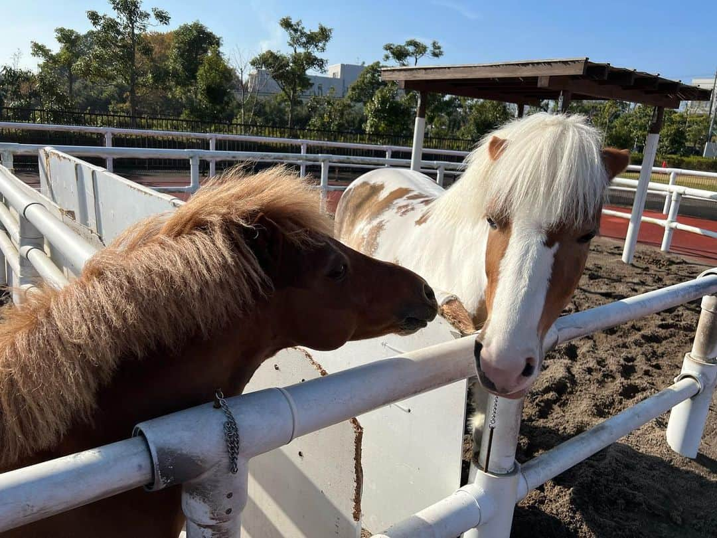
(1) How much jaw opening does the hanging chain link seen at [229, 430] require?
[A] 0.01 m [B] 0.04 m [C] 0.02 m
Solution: C
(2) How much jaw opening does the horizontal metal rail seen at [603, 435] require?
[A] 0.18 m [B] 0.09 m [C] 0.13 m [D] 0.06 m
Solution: D
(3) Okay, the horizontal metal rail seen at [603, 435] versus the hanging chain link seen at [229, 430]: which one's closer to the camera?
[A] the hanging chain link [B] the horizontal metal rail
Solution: A
